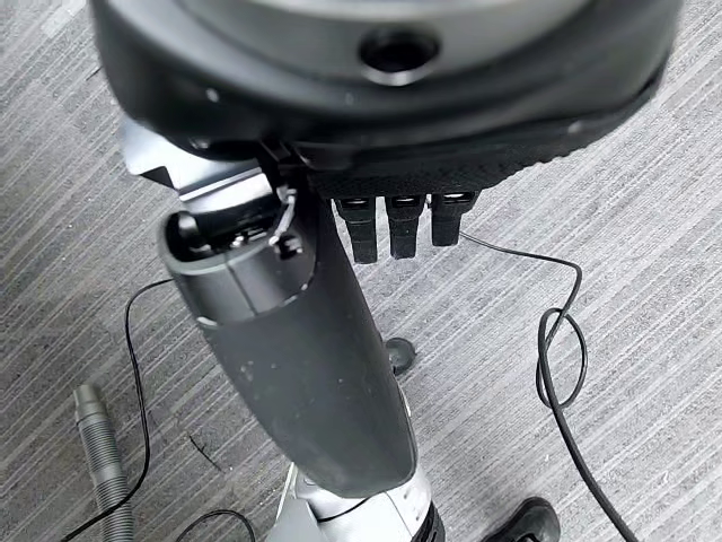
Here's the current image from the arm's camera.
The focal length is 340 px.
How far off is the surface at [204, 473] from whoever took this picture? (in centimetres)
approximately 57.0 centimetres
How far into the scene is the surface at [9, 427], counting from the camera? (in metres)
approximately 0.607 metres
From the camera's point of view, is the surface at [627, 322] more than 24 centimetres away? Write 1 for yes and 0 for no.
1
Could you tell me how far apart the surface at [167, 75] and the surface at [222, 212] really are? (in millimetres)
approximately 28 millimetres
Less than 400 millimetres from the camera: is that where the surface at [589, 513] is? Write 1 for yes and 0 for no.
0
